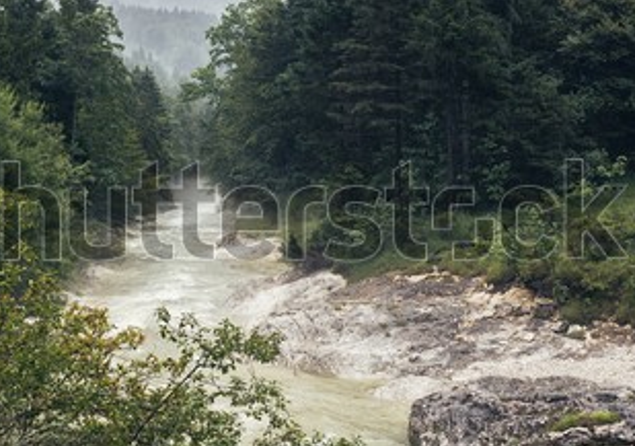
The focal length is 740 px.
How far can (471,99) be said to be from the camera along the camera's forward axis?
116 ft

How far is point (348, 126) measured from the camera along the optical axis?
40.1 metres

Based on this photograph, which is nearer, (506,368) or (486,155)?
(506,368)

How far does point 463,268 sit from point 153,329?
1045 cm

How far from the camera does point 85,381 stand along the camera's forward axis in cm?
708

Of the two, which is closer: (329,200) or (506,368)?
(506,368)

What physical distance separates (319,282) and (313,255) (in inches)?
121

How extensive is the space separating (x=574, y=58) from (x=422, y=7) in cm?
893

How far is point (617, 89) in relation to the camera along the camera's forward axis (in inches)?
1474

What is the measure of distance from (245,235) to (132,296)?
52.5 ft

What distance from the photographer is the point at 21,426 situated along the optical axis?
21.2 ft

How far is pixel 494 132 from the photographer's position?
114ft

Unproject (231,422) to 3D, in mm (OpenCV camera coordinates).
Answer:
(-842, 1936, 7080)

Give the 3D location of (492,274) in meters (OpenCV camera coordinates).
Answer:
(5.44, 1.61, 23.26)

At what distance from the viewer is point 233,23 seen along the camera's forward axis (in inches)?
2544

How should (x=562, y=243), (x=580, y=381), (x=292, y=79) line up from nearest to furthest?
1. (x=580, y=381)
2. (x=562, y=243)
3. (x=292, y=79)

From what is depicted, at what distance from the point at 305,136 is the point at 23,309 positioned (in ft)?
130

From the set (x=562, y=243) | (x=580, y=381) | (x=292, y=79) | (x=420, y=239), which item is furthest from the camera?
(x=292, y=79)

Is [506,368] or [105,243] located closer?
[506,368]

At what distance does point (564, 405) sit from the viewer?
516 inches

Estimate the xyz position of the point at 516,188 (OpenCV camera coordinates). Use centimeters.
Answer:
(899, -157, 3379)

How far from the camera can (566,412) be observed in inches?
506

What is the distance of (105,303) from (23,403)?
2155 cm
